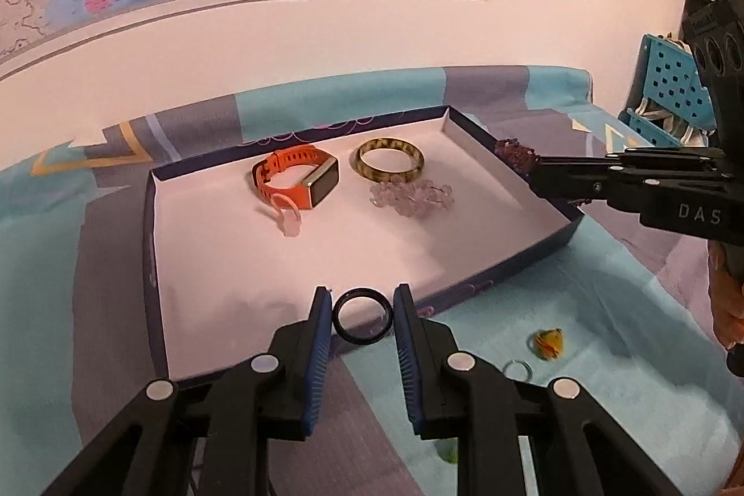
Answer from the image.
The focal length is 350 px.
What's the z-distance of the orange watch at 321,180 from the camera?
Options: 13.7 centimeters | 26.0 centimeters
26.0 centimeters
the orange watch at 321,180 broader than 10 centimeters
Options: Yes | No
No
